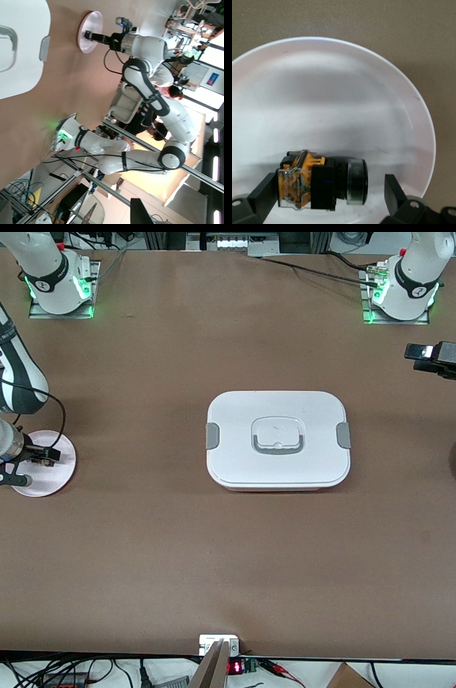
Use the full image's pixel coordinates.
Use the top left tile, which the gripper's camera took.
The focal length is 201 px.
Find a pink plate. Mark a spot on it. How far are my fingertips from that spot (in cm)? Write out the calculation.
Where the fingertips would meet: pixel (72, 202), depth ≈ 16.4 cm
Pink plate: pixel (93, 20), depth ≈ 88.9 cm
Ahead = object depth − fingertip depth = 88.9 − 16.4 = 72.5 cm
Right of the fingertips ≈ 5.0 cm
Down from the fingertips ≈ -53.3 cm
Straight-line distance = √(ahead² + right² + down²) = √(72.5² + 5.0² + (-53.3)²) = 90.1 cm
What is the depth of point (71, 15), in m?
0.761
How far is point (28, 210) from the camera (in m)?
1.413
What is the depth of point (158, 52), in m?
0.661
